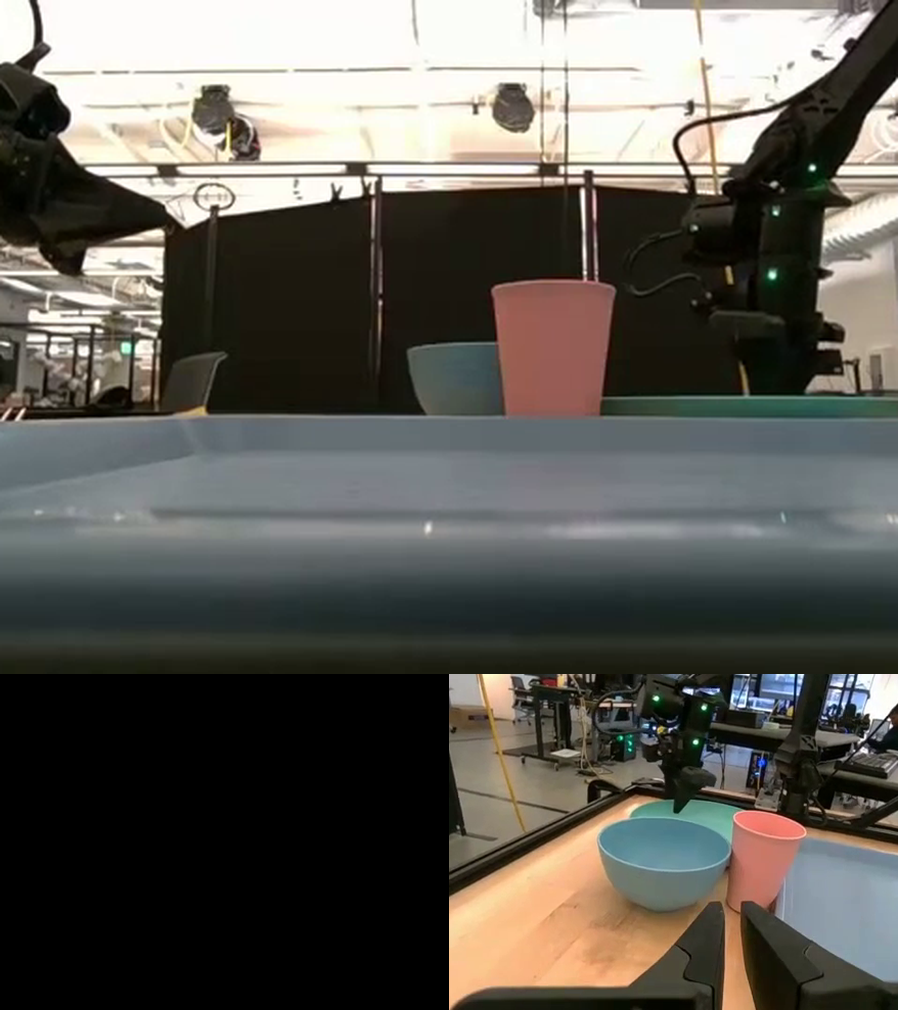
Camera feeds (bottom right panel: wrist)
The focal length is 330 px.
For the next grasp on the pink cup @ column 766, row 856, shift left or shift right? For the pink cup @ column 766, row 856, it's right.
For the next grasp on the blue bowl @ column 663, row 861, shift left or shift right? For the blue bowl @ column 663, row 861, it's left.
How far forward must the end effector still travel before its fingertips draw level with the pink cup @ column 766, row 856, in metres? Roughly 0.236 meters ahead of the tips.
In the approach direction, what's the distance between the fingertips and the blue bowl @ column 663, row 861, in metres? Something like 0.317 meters.
